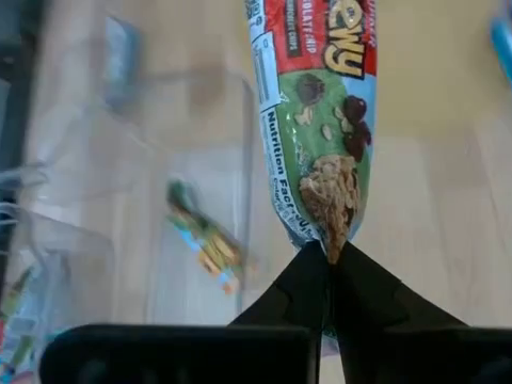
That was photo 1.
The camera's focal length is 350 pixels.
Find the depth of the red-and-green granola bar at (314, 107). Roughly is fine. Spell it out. Ten centimetres
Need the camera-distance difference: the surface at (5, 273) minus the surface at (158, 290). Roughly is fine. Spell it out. Seven centimetres
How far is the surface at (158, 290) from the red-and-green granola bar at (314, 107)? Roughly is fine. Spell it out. Twenty-eight centimetres
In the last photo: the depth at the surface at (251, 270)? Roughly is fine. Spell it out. Thirty centimetres
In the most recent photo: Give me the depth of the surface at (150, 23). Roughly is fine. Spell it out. Forty-six centimetres
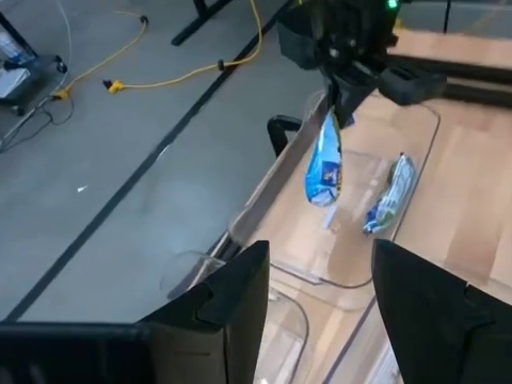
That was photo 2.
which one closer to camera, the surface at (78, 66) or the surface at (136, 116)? The surface at (136, 116)
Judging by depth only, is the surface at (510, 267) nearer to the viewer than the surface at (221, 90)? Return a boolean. True
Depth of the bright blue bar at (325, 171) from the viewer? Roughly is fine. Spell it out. Thirty-three centimetres
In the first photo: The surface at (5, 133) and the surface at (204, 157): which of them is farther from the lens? The surface at (5, 133)
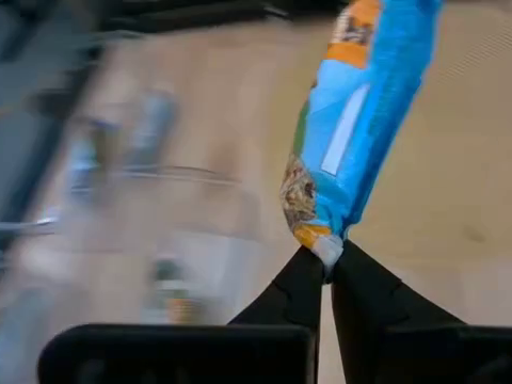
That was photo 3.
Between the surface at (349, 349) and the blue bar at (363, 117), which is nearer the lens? The surface at (349, 349)
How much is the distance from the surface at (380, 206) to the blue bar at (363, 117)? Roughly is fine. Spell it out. Twenty-six centimetres
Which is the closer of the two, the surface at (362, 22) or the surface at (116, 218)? The surface at (362, 22)
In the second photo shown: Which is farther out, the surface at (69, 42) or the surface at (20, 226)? The surface at (69, 42)
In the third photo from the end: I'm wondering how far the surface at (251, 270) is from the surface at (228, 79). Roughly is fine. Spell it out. Twenty-two centimetres
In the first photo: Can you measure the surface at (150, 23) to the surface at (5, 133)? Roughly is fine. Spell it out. Twenty-four centimetres
